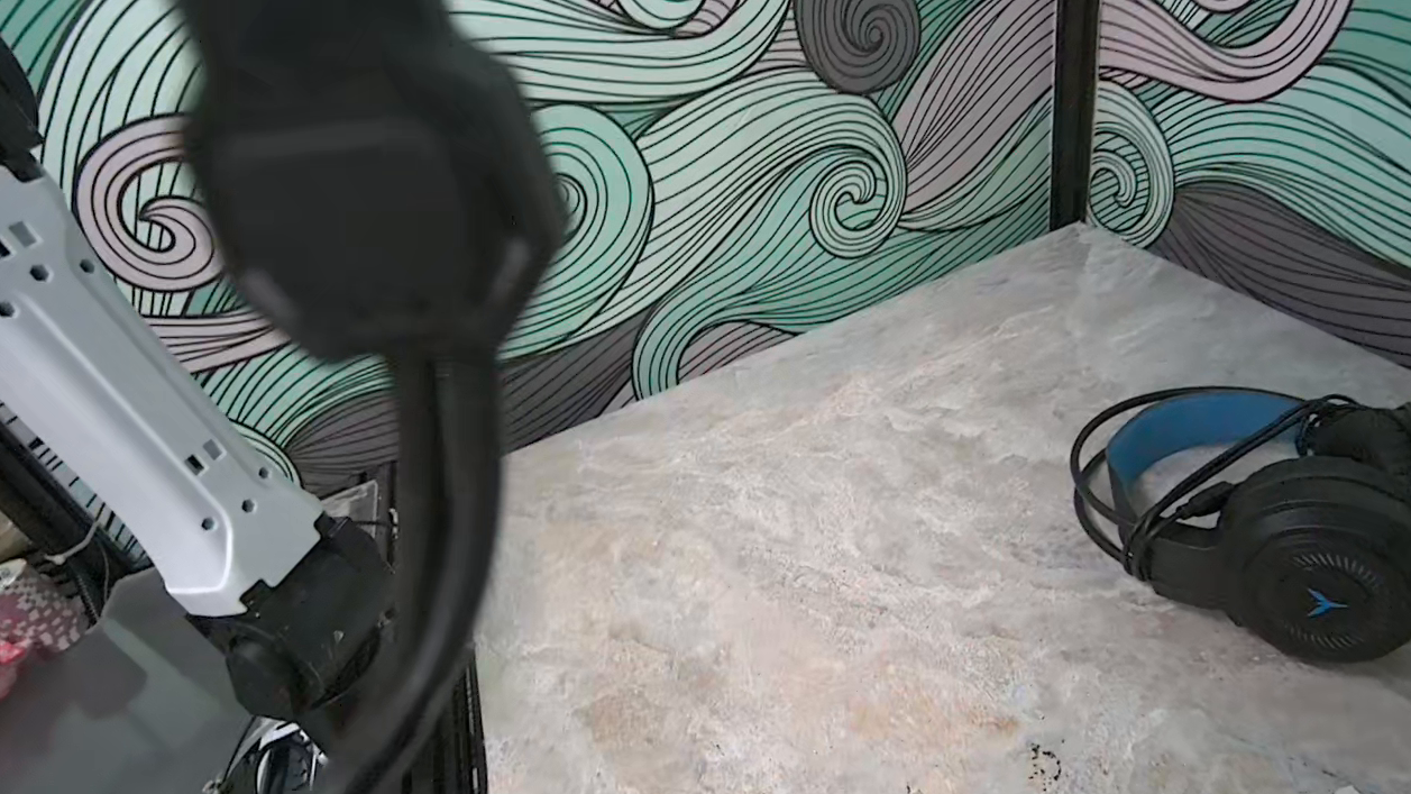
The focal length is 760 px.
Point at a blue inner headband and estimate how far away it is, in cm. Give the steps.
Location: (1201, 418)
Edge pixels: (1107, 460), (1269, 393)
Apparent size = sqrt((1269 - 1107)**2 + (460 - 393)**2) = 175 px
Actual size ~ 11.5 cm
Distance from the camera = focal length * actual size / apparent size = 760 * 11.5 / 175 = 49.9 cm
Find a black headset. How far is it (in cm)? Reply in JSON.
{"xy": [1358, 530], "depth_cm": 36.2}
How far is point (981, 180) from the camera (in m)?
0.84
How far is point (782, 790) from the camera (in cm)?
41.8
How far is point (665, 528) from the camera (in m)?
0.60
